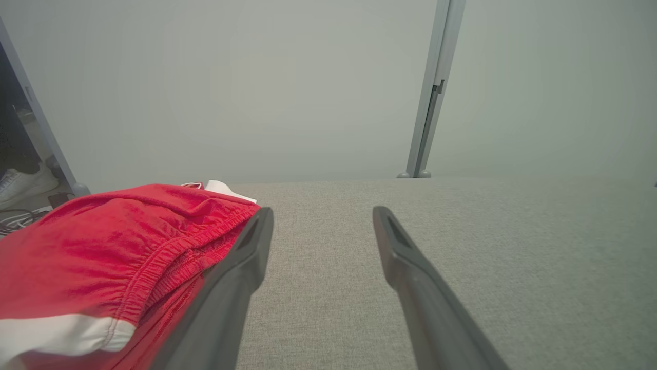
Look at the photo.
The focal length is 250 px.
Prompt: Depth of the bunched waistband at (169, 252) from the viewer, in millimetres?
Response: 210 mm.

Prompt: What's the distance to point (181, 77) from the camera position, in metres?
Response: 0.594 m.

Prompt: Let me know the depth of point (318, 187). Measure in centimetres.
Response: 43.3 cm.

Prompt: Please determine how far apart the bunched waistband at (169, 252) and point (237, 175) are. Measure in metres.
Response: 0.555 m.

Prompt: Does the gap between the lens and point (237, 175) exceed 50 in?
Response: No.

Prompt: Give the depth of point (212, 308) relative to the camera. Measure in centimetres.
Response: 6.3 cm.

